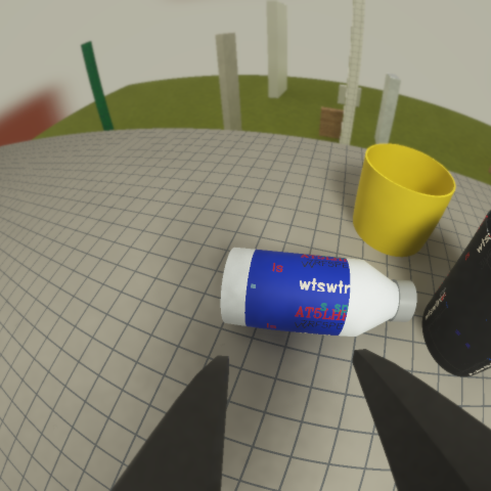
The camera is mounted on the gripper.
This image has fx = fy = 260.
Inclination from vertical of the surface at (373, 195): 1°
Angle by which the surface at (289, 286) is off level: 26°
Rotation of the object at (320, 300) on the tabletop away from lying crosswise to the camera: 11°
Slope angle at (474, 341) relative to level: 88°
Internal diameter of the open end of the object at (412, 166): 0.086 m
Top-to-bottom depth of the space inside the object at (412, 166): 0.068 m
